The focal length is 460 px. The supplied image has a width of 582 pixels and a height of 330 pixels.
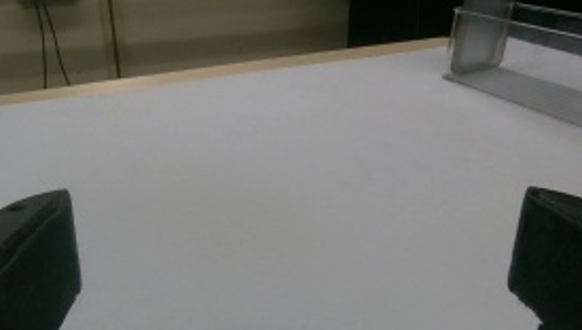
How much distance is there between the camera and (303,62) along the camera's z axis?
615 mm

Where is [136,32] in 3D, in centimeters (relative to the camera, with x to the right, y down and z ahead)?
(-51.5, -44.0, 149.8)

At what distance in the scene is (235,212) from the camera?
0.895 feet

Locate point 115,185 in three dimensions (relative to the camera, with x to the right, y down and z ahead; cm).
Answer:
(-11.4, 1.3, 28.9)

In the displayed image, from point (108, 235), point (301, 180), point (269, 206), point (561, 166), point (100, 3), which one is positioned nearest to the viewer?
point (108, 235)

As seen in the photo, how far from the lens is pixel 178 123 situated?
37.4 cm

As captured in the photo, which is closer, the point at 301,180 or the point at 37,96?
the point at 301,180

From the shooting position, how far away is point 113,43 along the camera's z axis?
1463 mm

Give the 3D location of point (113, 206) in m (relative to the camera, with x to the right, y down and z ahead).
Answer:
(-0.108, 0.025, 0.269)

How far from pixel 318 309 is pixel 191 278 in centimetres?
6.3

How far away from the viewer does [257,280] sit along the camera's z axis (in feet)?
0.736

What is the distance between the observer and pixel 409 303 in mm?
220

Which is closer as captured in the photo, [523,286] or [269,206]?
[523,286]

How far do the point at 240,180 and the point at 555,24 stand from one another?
0.382 m

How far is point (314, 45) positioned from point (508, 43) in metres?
1.536

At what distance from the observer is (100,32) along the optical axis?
1.428 m

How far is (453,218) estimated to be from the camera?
28.4cm

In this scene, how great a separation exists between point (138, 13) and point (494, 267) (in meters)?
1.473

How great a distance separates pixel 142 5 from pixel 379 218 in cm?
142.0

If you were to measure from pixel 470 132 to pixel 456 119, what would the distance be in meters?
0.026

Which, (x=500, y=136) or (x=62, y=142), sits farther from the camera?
(x=500, y=136)

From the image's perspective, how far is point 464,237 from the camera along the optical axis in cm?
26.8

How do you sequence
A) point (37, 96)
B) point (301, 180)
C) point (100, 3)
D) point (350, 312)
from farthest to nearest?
point (100, 3), point (37, 96), point (301, 180), point (350, 312)
